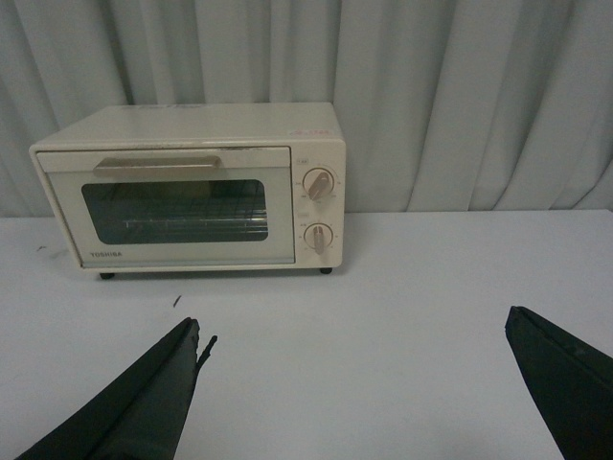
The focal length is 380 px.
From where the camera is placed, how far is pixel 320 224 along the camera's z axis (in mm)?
470

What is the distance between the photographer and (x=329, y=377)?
0.393 meters

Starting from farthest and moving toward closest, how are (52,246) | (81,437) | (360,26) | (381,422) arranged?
(52,246) > (360,26) > (381,422) > (81,437)

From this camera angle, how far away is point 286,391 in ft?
1.240

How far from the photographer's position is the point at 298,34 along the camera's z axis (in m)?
0.504

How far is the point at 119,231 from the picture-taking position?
0.474m

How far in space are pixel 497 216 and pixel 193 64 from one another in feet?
1.878

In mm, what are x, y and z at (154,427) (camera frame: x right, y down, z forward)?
(-31, 39, 77)

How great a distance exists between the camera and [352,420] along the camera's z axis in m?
0.352

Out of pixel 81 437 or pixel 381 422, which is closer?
pixel 81 437

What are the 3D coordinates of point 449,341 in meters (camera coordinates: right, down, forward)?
(0.163, 0.123, 0.435)

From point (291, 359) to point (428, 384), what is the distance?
144 millimetres

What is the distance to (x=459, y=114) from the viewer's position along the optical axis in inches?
22.16

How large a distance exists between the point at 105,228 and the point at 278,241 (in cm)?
21.4

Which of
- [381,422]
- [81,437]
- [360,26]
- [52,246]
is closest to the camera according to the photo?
[81,437]

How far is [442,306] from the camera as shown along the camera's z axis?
49.0 centimetres

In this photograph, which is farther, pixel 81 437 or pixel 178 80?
pixel 178 80

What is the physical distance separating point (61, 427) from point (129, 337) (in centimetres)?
42.1

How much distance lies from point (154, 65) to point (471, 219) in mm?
571

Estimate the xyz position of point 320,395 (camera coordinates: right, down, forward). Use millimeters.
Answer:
(13, 158, 375)

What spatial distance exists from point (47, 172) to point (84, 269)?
13.6 centimetres

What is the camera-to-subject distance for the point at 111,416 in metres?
0.067

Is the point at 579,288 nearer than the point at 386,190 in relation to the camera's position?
Yes
